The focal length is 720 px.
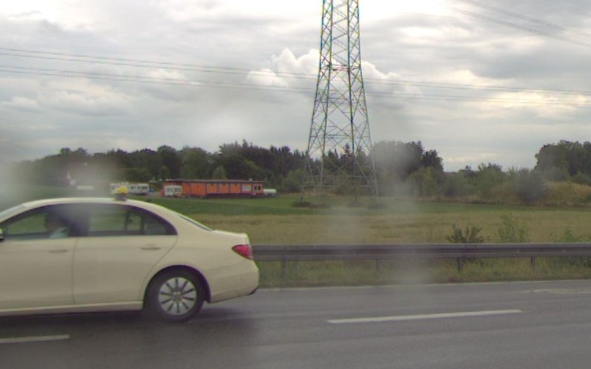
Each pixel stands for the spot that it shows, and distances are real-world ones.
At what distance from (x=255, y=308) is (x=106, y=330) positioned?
1.77 metres

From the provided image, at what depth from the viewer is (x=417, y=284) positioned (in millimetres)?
12154

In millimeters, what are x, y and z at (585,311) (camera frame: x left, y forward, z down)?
(-3932, 9318, 1663)

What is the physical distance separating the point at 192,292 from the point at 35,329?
1720 mm

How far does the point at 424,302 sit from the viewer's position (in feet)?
33.5

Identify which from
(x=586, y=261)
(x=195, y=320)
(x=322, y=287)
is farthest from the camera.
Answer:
(x=586, y=261)

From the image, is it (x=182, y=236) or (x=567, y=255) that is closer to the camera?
(x=182, y=236)

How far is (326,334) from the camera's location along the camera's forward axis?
9689mm

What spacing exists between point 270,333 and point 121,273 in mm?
1969

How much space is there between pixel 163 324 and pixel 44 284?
1361 mm

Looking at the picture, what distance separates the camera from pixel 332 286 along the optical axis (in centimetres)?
1052

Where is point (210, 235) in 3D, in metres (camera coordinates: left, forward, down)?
(1.02, 9.28, 0.61)

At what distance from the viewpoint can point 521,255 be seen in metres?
15.7

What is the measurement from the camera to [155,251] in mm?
8990

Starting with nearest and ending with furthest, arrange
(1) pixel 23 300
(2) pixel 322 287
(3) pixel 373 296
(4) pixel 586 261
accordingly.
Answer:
1. (1) pixel 23 300
2. (2) pixel 322 287
3. (3) pixel 373 296
4. (4) pixel 586 261

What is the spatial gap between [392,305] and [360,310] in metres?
0.75

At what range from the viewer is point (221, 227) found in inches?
368

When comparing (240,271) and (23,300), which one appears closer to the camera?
(23,300)

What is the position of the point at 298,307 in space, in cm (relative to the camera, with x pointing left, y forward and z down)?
(-5, 968, 157)

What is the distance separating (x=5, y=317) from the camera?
27.7ft

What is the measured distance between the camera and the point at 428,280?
1282 centimetres

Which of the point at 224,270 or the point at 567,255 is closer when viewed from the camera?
the point at 224,270

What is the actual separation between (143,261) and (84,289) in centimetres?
69
